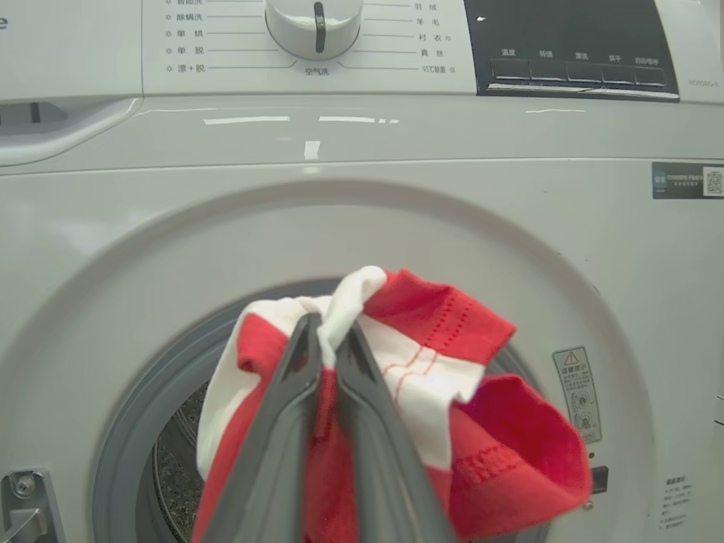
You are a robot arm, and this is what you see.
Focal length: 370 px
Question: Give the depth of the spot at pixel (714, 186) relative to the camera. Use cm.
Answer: Roughly 24.1 centimetres.

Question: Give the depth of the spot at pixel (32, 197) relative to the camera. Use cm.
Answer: Roughly 15.9 centimetres.

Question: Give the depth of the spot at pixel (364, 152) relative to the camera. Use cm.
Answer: Roughly 19.0 centimetres.

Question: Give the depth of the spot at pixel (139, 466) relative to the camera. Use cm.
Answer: Roughly 20.1 centimetres.

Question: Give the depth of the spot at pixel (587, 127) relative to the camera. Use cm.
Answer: Roughly 21.6 centimetres.

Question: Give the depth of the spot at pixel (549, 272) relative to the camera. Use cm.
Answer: Roughly 23.5 centimetres.

